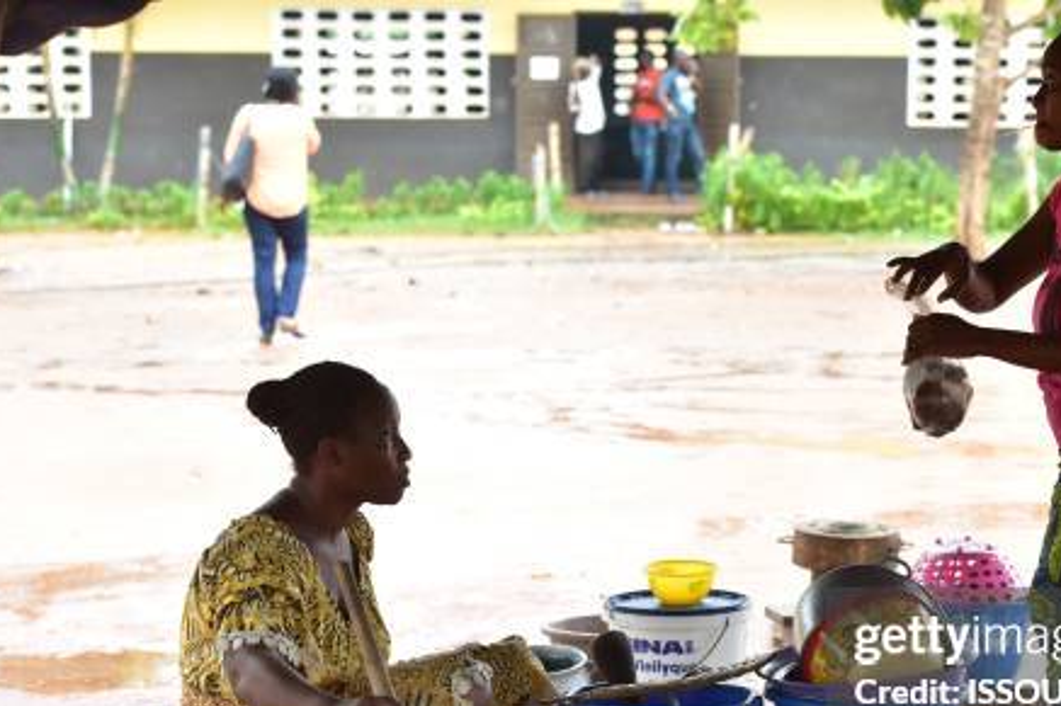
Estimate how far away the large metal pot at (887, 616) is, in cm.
479.7
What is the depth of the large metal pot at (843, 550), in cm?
649.6
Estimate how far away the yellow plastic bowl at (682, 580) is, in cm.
595.3
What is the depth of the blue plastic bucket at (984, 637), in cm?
580.9
